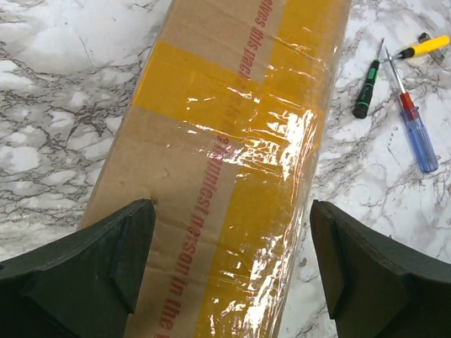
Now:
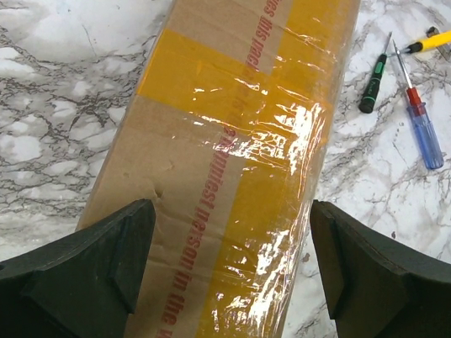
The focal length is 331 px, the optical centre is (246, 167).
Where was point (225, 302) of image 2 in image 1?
[220, 306]
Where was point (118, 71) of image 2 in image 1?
[114, 81]
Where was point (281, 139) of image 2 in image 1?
[274, 145]
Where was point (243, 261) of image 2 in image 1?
[238, 266]
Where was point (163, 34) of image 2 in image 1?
[157, 47]
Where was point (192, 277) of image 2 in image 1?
[188, 283]
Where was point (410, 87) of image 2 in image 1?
[403, 91]
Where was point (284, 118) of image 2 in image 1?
[276, 125]
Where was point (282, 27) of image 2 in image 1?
[273, 37]
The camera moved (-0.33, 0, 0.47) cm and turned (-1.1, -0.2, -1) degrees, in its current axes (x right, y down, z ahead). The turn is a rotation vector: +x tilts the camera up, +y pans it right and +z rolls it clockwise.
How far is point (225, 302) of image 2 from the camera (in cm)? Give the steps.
Same point in image 1: (220, 306)
Lens distortion: small
Without the rotation = (220, 306) rotated by (1.1, 0.2, 1) degrees = (219, 298)
Disparity in x = 219 - 225 = -6 px, too small to triangulate
Estimated depth ≈ 17.7 cm
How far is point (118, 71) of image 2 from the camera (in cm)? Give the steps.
Same point in image 1: (114, 81)
Lens distortion: small
Without the rotation = (114, 81) rotated by (1.1, 0.2, 1) degrees = (116, 72)
Disparity in x = 116 - 118 = -2 px, too small to triangulate
Estimated depth ≈ 30.8 cm
